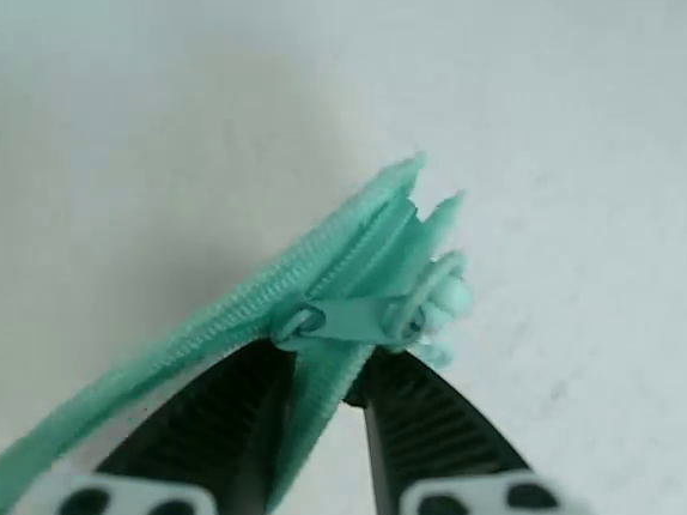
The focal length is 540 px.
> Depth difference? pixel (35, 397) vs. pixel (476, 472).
204 millimeters.
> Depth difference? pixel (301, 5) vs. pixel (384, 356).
193 millimeters.
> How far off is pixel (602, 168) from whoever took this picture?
319 millimeters.
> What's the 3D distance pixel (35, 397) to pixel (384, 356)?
243 millimeters.
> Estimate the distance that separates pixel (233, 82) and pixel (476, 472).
279 millimeters.
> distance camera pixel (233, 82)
314 millimeters.
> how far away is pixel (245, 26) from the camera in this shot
318 millimeters.
